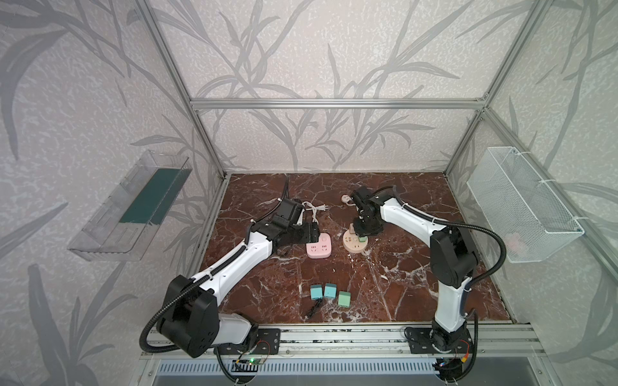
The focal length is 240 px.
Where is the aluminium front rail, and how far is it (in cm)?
(495, 340), 76.9 cm
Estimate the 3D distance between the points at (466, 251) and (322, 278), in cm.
52.1
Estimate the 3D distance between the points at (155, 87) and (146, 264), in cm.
59.3
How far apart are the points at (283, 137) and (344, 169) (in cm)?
36.4
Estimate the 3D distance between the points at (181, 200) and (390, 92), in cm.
94.6
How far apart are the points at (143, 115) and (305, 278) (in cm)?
77.0
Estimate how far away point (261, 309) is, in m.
0.819
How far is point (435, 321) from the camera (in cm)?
66.7
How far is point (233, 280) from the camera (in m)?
0.487
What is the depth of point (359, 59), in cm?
86.3
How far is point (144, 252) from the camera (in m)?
0.596
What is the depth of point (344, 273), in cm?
90.0
